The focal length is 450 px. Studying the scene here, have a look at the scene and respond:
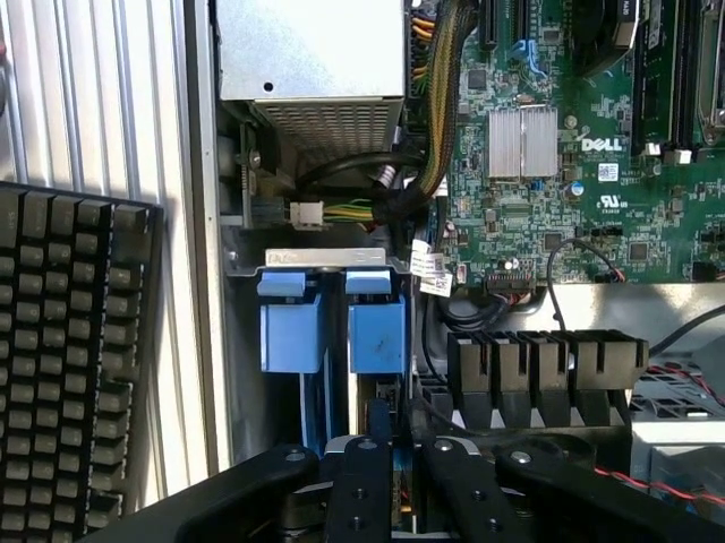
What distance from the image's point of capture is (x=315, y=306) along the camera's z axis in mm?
168

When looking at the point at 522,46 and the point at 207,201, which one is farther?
the point at 522,46

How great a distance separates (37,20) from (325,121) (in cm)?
27.9

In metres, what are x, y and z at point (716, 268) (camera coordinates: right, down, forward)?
(0.237, -0.005, 0.295)

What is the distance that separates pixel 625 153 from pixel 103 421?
0.397 metres

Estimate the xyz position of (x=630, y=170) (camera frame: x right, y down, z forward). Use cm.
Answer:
(17.9, -7.1, 29.5)

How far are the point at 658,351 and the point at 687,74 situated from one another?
178mm

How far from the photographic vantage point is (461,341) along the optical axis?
0.241 meters

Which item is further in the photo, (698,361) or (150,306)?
(150,306)

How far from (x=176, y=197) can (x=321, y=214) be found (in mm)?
159

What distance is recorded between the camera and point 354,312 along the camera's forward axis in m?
0.167

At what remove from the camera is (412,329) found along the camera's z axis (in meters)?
0.168

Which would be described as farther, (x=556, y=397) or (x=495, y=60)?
(x=495, y=60)

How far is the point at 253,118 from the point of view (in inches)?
6.83

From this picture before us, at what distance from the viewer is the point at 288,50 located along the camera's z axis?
149mm

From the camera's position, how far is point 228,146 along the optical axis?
0.538 feet

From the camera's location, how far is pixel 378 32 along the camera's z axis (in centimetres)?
14.8
